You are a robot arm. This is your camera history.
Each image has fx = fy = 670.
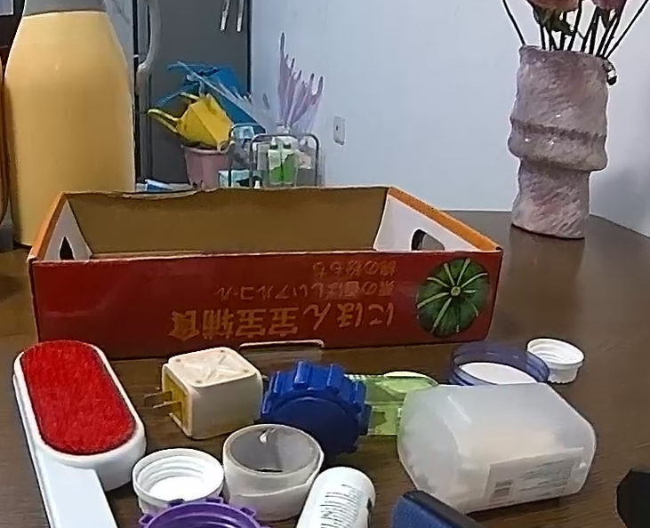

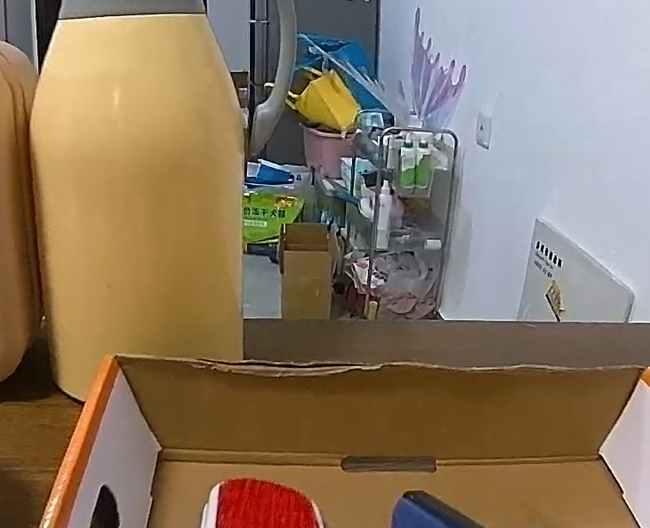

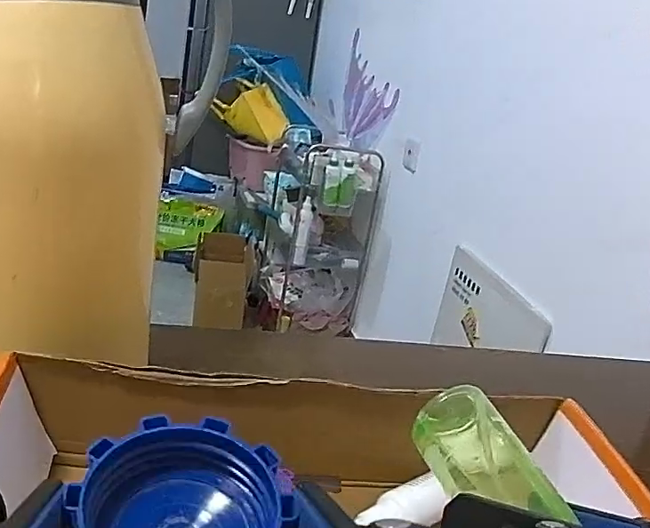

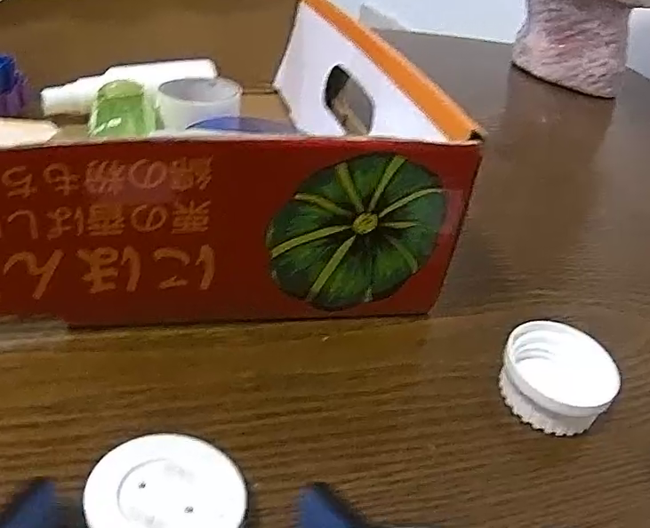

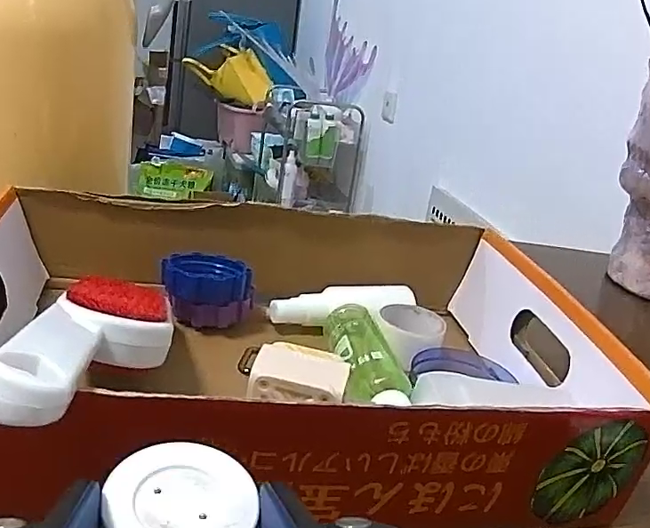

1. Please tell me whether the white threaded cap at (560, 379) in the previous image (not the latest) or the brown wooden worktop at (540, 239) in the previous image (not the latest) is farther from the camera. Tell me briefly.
the brown wooden worktop
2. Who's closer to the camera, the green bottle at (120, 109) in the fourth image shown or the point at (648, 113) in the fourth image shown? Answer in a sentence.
That would be the green bottle at (120, 109) in the fourth image shown.
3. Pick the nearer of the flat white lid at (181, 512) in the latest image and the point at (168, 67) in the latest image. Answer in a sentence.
That would be the flat white lid at (181, 512) in the latest image.
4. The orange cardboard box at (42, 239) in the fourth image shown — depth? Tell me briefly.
Close to 18.1 cm.
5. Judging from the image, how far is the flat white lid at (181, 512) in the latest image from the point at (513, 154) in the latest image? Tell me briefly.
129.9 cm
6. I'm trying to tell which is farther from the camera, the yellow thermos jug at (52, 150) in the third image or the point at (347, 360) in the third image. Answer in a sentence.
My answer is the point at (347, 360) in the third image.
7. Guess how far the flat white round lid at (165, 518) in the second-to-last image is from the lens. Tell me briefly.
Roughly 14.4 cm from the viewpoint.
